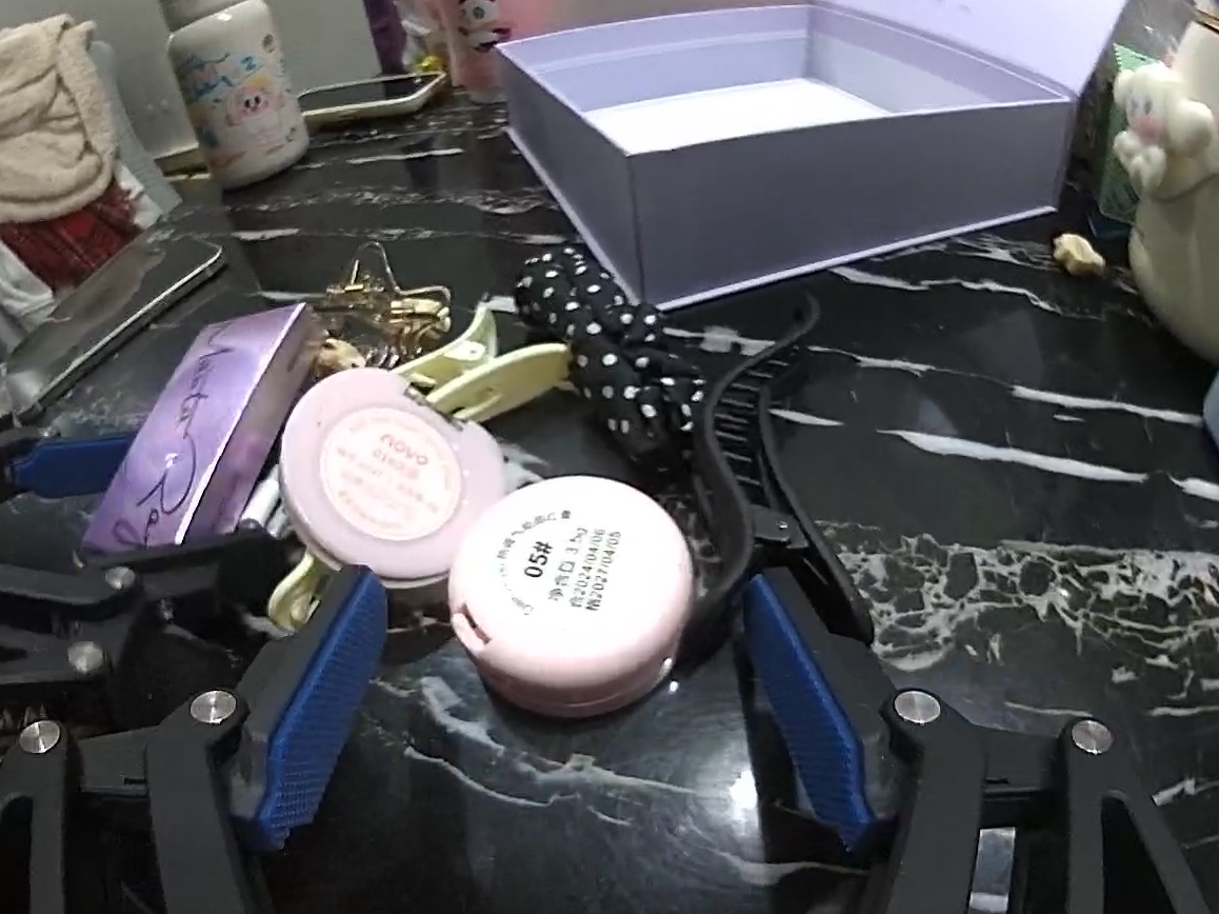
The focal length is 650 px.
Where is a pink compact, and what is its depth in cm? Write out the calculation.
Pixel: (572, 592)
Edges: (447, 597), (694, 597)
Apparent span = 694 - 447 = 247 px
True span ≈ 4.8 cm
Distance = focal length × true span / apparent span = 650 × 4.8 / 247 = 12.6 cm
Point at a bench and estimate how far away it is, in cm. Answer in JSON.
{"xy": [1000, 522], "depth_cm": 13.5}
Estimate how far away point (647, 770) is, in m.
0.111
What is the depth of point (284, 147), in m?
0.398
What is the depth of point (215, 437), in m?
0.156
